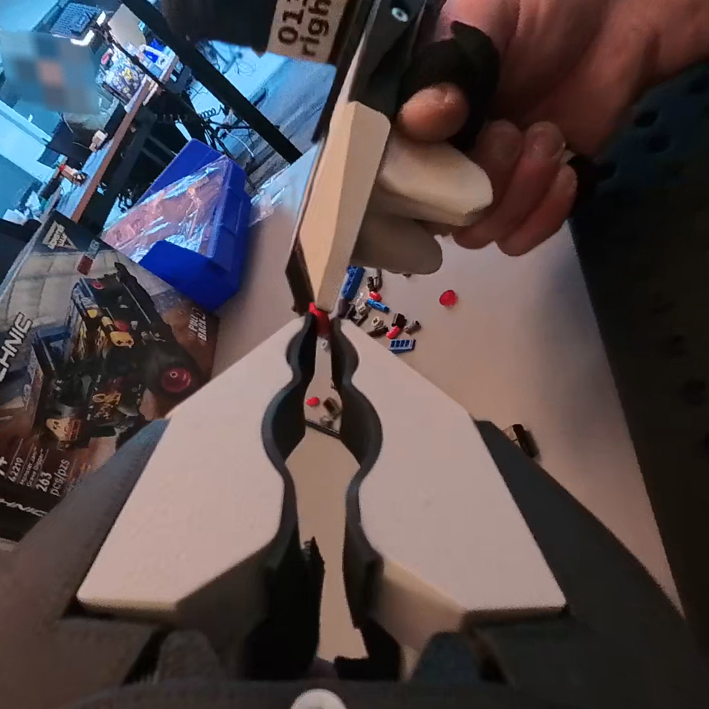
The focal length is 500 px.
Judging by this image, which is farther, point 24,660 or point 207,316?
point 207,316

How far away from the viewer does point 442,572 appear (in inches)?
2.64

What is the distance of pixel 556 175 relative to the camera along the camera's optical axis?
214 mm

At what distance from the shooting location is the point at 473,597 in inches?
2.53

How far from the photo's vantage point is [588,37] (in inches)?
8.24

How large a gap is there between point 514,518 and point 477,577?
0.042 ft

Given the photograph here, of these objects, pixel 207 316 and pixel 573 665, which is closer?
pixel 573 665

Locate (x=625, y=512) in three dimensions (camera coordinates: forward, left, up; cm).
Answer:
(19.7, -10.3, -6.2)

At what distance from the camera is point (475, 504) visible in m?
0.078

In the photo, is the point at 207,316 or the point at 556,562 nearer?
the point at 556,562

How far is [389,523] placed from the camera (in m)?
0.074

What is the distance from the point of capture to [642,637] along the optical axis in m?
0.061

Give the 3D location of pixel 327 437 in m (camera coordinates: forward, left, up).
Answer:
(0.335, 0.020, -0.058)

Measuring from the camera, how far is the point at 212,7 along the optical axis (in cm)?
21.6

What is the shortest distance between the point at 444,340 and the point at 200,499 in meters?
0.247

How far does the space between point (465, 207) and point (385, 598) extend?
0.445 ft

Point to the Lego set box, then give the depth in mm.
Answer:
(49, 392), 357 mm

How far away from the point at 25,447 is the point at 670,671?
375 mm
